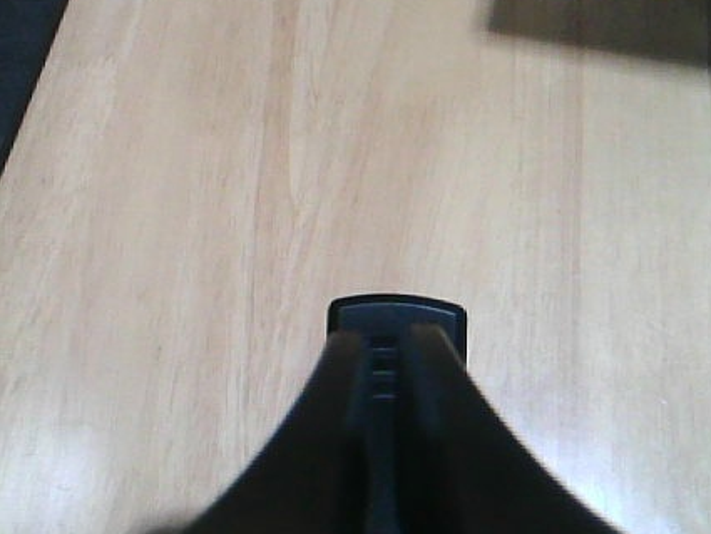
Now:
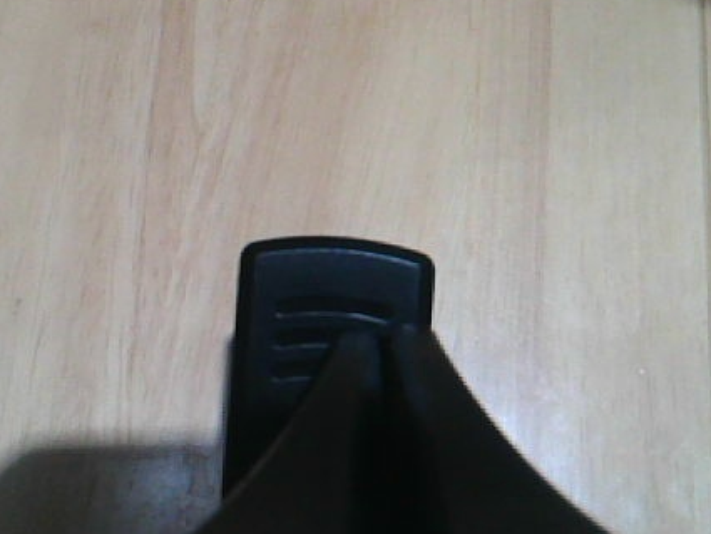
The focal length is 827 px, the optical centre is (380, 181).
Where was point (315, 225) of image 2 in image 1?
[388, 283]
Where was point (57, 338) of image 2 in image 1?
[189, 377]
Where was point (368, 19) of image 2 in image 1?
[429, 113]
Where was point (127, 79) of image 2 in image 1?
[238, 170]
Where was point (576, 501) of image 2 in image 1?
[609, 511]
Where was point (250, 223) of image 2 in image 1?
[335, 284]
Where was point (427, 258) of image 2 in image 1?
[461, 309]
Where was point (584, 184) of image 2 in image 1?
[613, 245]
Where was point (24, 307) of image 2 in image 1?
[163, 352]
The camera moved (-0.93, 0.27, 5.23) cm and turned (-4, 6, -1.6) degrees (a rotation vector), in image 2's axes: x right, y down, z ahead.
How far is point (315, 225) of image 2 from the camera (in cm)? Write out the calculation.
In image 1: (388, 283)
Lens distortion: small
With the camera's turn undone = (388, 283) rotated by (4, -6, 1.6) degrees = (299, 224)
Disparity in x = 299 − 315 = -16 px
Pixels from centre = 299 − 380 = -81 px
Depth = (focal length × move right − pixels from centre × move ahead) ÷ disparity = (827 × (-0.93) − (-81) × 5.23) ÷ (-16) = (-769.11 − (-423.63)) ÷ (-16) = -345.48 ÷ (-16) = 21.6 cm
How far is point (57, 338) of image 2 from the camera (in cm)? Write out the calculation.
In image 1: (189, 377)
Lens distortion: small
With the camera's turn undone = (189, 377) rotated by (4, -6, 1.6) degrees = (94, 315)
Disparity in x = 94 − 57 = 37 px
Pixels from centre = 94 − 380 = -286 px
Depth = (focal length × move right − pixels from centre × move ahead) ÷ disparity = (827 × (-0.93) − (-286) × 5.23) ÷ 37 = (-769.11 − (-1495.78)) ÷ 37 = 726.67 ÷ 37 = 19.6 cm
